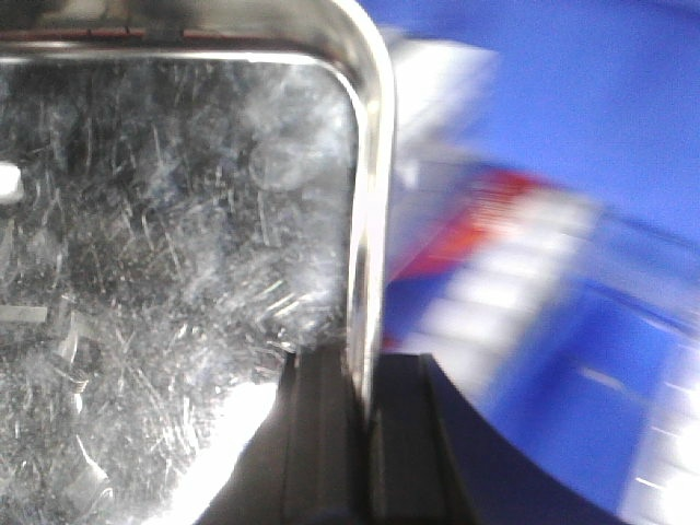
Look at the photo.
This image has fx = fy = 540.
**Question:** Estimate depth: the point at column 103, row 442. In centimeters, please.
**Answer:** 12.5 centimeters

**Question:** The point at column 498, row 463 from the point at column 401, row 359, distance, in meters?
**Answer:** 0.035 meters

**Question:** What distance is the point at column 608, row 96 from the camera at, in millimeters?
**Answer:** 393 millimeters

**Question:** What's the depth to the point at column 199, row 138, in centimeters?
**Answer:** 11.5 centimeters

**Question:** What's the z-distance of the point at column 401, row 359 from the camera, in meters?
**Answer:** 0.110 meters

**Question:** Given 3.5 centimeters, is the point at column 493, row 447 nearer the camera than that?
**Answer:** no

